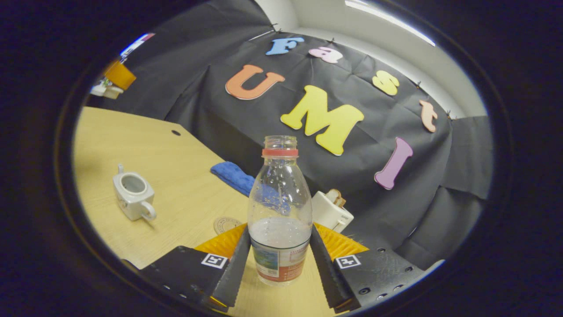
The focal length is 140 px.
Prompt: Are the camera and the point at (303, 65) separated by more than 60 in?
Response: no

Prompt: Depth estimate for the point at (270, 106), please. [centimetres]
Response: approximately 69.7 cm

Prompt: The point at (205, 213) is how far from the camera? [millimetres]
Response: approximately 267 mm

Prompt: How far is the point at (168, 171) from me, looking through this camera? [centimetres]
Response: approximately 30.9 cm

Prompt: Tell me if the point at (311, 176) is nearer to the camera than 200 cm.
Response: yes

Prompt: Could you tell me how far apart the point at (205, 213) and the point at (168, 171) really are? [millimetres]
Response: approximately 191 mm

